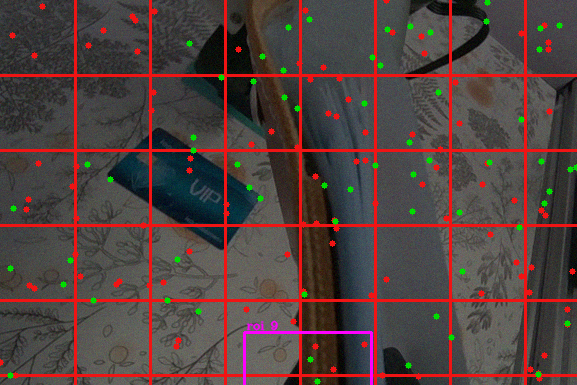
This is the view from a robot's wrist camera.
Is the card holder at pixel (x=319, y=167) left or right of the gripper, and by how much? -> left by 0.006 metres
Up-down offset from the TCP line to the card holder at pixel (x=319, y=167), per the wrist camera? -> up by 0.044 metres
